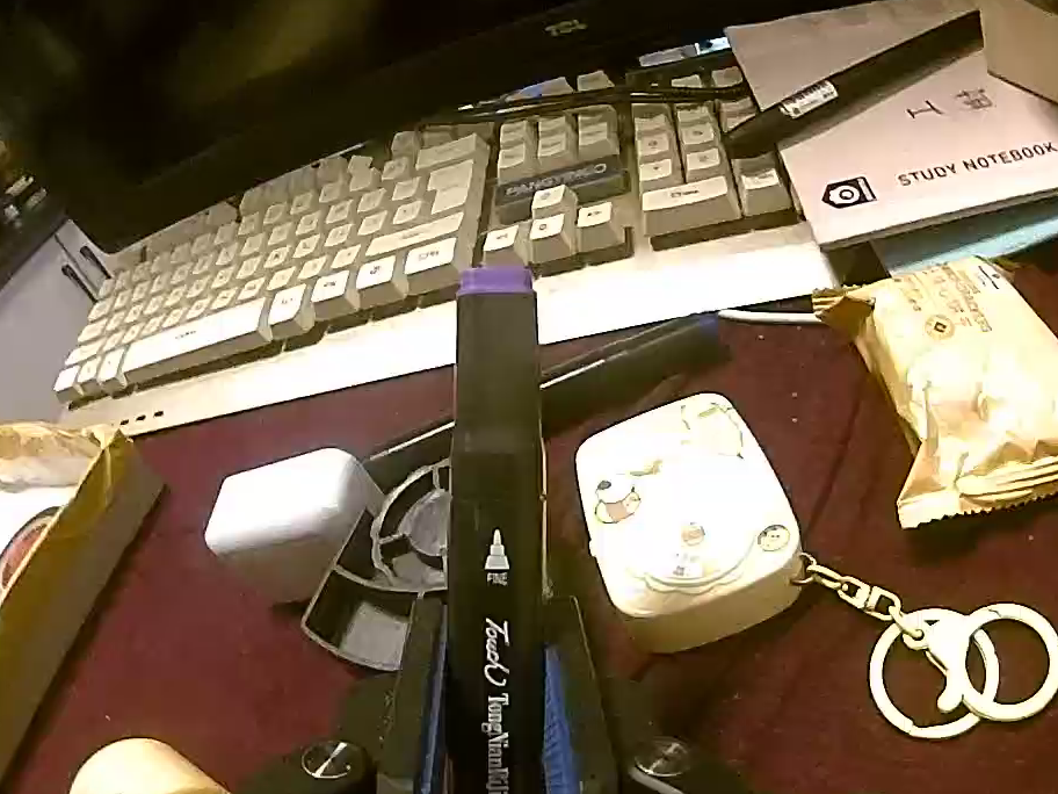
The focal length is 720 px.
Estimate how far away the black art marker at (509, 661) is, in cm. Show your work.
Real size ≈ 1.4 cm
Opposite edges: (448, 661), (543, 661)
Size in the image = 543 - 448 = 95 px
Depth = focal length × real size / size in the image = 720 × 1.4 / 95 = 10.6 cm
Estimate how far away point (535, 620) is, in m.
0.10
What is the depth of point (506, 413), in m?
0.11
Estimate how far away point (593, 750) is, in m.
0.08
